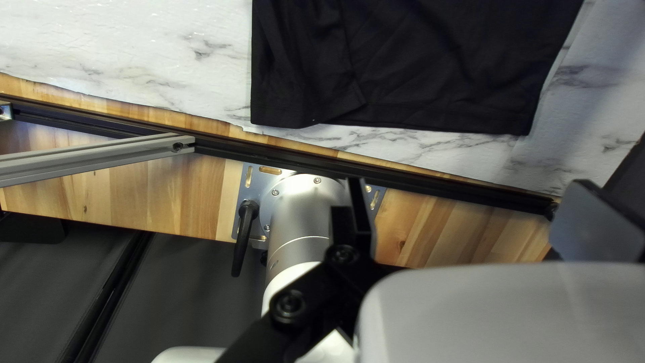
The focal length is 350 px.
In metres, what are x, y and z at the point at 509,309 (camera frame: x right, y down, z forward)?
(0.038, 0.025, 0.069)

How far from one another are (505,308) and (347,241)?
53 millimetres

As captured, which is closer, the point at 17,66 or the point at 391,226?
the point at 17,66

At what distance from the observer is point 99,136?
1.347ft

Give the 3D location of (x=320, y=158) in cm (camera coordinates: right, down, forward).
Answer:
(1.1, -3.1, 43.7)

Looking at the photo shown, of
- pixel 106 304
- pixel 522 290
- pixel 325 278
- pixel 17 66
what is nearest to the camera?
pixel 522 290

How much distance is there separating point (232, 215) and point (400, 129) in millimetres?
244

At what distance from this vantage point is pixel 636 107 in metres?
0.424

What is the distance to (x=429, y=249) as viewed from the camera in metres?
0.528

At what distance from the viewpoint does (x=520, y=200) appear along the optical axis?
47.3cm

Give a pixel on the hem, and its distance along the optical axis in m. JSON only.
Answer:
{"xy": [403, 117], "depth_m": 0.410}

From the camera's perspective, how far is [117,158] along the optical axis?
34.4 cm

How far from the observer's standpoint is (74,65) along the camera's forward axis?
1.203ft

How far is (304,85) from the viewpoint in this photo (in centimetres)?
38.2

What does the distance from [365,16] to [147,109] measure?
10.13 inches

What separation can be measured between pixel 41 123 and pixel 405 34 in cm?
40.1

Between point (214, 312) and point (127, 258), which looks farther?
point (127, 258)

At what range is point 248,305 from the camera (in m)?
0.794
